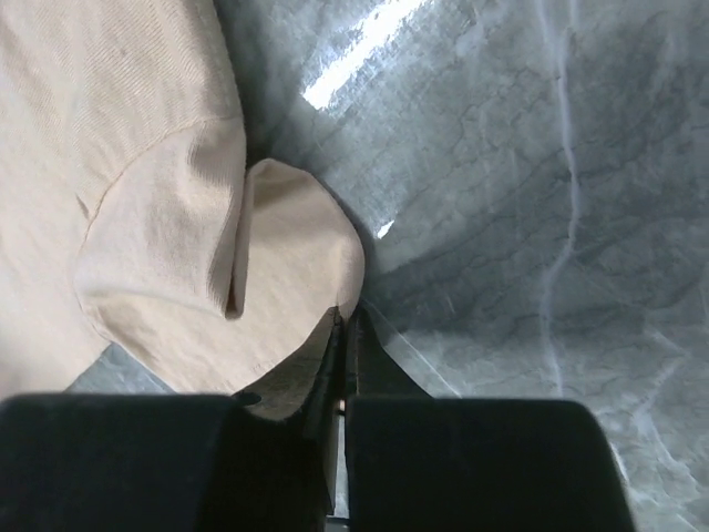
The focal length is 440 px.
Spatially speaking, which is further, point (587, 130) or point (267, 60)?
point (267, 60)

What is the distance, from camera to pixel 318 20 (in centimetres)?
9.7

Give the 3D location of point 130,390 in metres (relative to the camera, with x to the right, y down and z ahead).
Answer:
(-0.172, 0.093, 0.318)

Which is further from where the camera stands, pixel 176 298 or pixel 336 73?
pixel 176 298

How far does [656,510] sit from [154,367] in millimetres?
236

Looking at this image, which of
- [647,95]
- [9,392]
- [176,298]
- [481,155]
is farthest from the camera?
[9,392]

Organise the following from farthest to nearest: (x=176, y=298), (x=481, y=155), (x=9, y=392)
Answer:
(x=9, y=392) → (x=176, y=298) → (x=481, y=155)

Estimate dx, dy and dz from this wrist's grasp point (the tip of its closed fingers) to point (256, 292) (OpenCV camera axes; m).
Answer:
(-0.035, -0.008, 0.016)

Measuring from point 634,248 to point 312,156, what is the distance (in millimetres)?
82

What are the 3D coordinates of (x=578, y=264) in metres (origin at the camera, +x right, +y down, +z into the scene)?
(0.051, 0.000, 0.103)

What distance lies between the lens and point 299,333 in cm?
16.9

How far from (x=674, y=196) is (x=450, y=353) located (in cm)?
7.7

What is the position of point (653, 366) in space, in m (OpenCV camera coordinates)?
(0.074, 0.026, 0.111)

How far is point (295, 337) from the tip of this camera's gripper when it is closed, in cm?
3.3

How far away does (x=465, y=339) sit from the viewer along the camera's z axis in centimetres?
13.4

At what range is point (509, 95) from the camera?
89 millimetres

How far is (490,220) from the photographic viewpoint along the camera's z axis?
107 millimetres

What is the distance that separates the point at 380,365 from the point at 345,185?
2.04 inches

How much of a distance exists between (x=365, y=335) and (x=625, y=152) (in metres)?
0.072

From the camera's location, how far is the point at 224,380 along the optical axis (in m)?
0.221

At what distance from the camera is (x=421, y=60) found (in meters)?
0.092

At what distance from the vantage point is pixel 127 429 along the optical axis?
0.032 m

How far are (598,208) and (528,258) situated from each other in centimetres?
2.1

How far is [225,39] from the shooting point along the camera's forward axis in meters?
0.110

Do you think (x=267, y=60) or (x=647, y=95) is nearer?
(x=647, y=95)

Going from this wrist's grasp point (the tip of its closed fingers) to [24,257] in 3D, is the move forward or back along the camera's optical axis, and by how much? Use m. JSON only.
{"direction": "forward", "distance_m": 0.106}

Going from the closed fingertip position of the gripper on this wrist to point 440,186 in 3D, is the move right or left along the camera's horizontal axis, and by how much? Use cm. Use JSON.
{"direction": "right", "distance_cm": 2.4}
